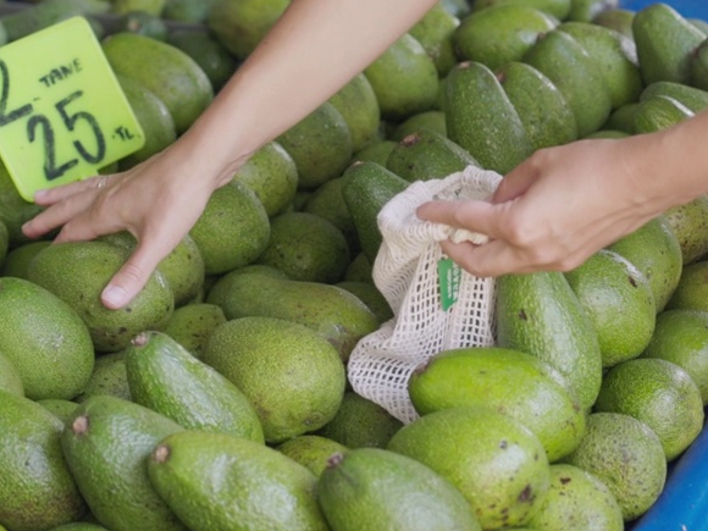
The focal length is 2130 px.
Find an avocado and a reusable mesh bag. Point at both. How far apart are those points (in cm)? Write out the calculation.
Avocado: pixel (503, 392), depth: about 153.3 cm
Reusable mesh bag: pixel (421, 293), depth: about 162.0 cm
Gap in the image plane: about 8.8 cm
Depth gap = 162.0 - 153.3 = 8.7 cm
Distance = sqrt(gap in the image plane^2 + depth gap^2) = sqrt(8.8^2 + 8.7^2) = 12.4 cm
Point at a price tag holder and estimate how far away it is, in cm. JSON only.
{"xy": [53, 106], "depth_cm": 183.4}
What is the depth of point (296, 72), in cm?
166.0
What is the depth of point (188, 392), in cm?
151.9
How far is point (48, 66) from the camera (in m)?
1.841
